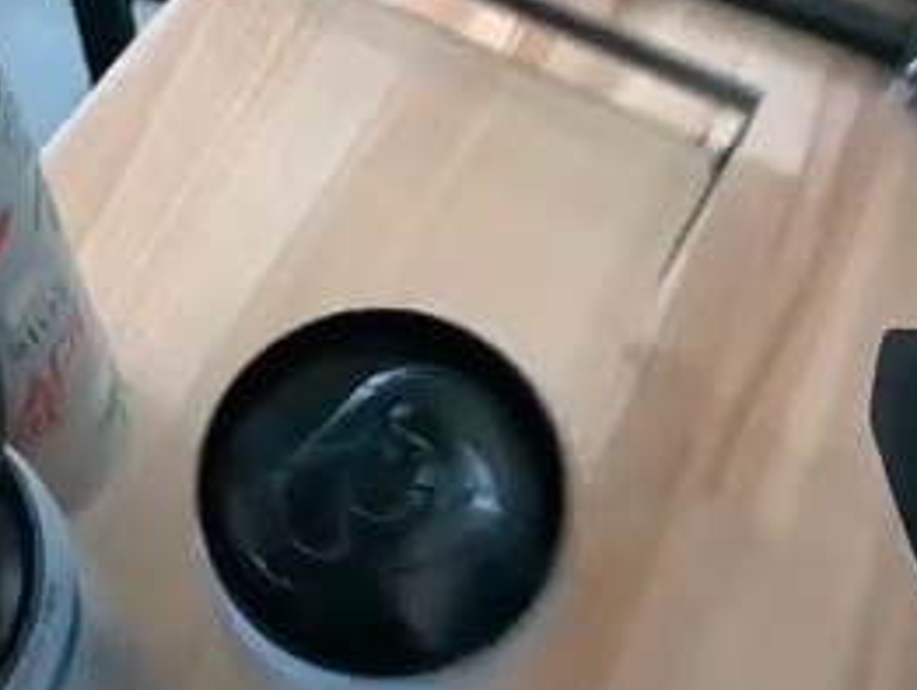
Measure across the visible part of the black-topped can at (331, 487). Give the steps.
Real size ≈ 5.5 cm
Edges: (228, 393), (512, 653)
Size in the image = √((512 − 228)² + (653 − 393)²) = 385 px
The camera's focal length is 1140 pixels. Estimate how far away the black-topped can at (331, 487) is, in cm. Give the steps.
Depth = focal length × real size / size in the image = 1140 × 5.5 / 385 = 16.3 cm
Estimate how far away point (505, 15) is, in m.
0.589
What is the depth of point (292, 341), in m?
0.176
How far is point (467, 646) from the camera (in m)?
0.152
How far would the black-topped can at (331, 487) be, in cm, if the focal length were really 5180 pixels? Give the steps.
Depth = focal length × real size / size in the image = 5180 × 5.5 / 385 = 74.0 cm
